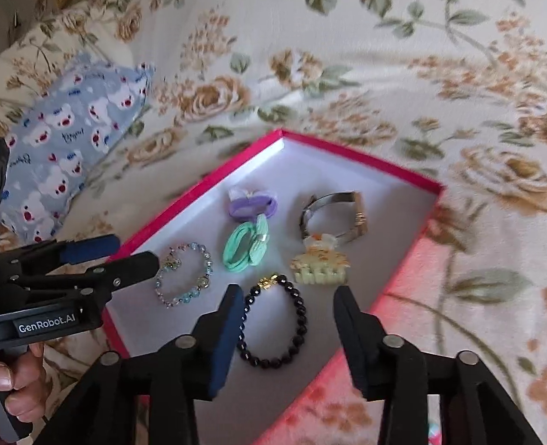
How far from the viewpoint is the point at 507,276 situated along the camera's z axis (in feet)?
0.474

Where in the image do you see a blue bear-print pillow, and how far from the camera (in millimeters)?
(65, 151), 438 millimeters

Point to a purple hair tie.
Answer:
(252, 201)

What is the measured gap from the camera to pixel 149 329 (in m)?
0.199

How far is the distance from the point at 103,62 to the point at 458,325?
94.6 centimetres

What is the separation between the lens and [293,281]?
20.3 cm

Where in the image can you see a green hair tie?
(246,246)

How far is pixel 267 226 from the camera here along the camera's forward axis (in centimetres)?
22.7

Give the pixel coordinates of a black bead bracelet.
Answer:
[276, 323]

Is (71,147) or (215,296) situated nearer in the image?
(215,296)

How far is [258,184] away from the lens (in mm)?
298

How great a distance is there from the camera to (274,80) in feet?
1.481

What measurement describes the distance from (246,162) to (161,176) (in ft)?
0.560

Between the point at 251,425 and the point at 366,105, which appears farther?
the point at 366,105

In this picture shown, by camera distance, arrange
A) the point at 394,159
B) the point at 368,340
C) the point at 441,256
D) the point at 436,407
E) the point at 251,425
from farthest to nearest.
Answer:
the point at 394,159 → the point at 441,256 → the point at 251,425 → the point at 436,407 → the point at 368,340

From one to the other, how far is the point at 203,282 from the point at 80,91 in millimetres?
608

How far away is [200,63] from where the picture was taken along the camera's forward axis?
485mm

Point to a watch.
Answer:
(334, 214)

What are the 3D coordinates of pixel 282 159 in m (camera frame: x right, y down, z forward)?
(0.011, -0.078, 0.320)

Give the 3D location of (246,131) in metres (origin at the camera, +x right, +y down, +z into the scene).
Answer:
(-0.045, -0.149, 0.417)

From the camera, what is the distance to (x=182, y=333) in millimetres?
191

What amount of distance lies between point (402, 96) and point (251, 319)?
1.286 feet

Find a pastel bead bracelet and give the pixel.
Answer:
(184, 274)
